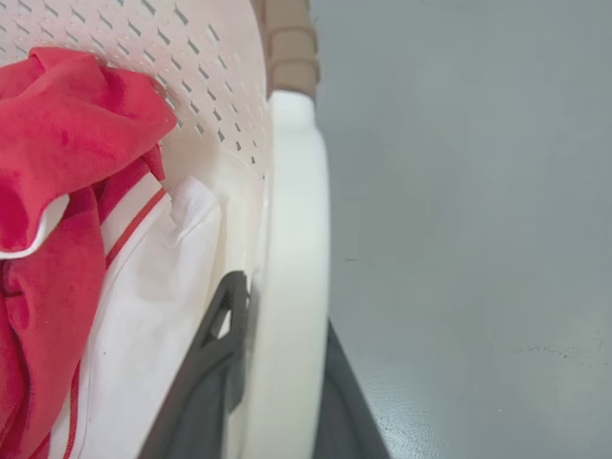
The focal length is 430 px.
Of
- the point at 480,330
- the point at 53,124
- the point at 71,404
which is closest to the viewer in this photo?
the point at 53,124

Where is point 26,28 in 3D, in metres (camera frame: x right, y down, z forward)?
(-0.105, -0.076, 0.145)

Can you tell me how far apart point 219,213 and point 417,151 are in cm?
10.0

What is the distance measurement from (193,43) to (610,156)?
0.19 m

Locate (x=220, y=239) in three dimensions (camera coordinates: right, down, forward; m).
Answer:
(-0.038, 0.005, 0.191)

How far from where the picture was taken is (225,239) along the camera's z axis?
0.627 ft

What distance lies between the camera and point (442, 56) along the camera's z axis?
21.3 centimetres

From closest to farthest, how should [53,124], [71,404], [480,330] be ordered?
[53,124] < [71,404] < [480,330]

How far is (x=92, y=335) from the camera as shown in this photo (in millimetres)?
159

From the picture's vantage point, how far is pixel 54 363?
0.489ft

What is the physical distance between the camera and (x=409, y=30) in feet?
0.70

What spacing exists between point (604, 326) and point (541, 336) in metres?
0.03

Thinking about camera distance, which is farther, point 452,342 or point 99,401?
point 452,342

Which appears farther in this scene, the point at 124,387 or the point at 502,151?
the point at 502,151

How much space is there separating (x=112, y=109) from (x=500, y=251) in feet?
0.59

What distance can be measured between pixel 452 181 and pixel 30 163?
0.585 feet

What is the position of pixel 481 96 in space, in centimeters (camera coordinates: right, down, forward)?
(8.4, -6.4, 21.1)

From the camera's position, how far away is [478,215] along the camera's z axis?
0.21 metres

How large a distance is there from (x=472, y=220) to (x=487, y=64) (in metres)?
0.08

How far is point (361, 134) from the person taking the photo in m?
0.21

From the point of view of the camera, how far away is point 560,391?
0.20 meters

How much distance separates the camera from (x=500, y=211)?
0.682 feet
